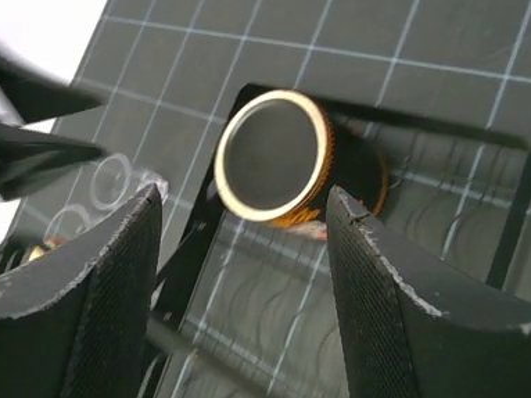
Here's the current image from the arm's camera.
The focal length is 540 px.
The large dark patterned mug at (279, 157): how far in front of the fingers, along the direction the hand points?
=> 6.7 in.
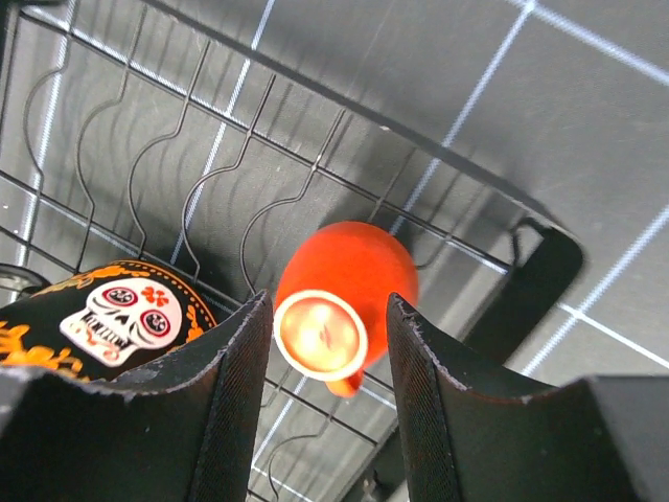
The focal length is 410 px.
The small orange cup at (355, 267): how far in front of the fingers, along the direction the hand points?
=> 0.7 in.
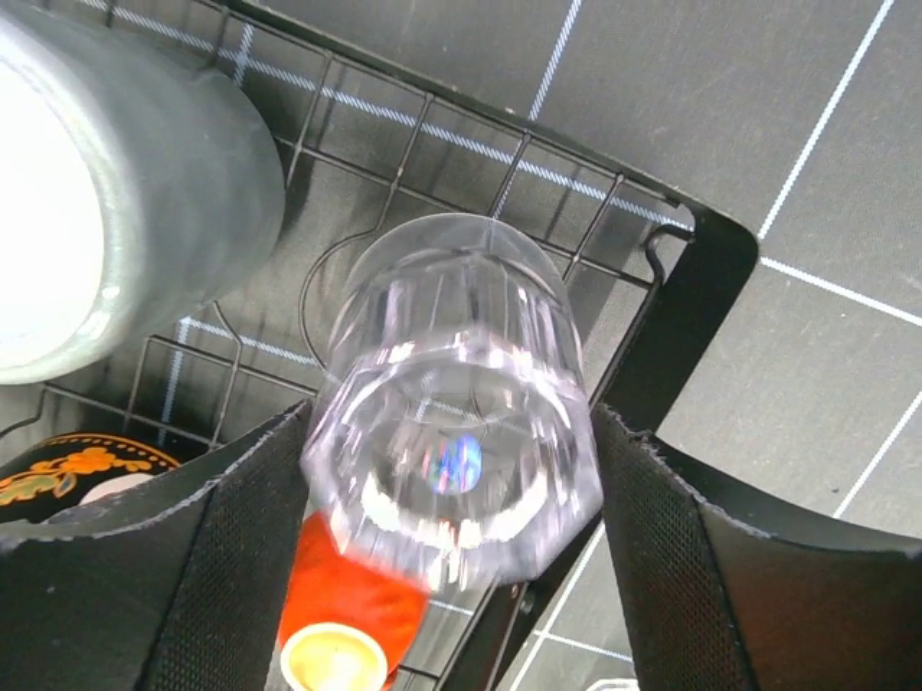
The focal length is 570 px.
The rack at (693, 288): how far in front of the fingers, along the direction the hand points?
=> 1.8 in.
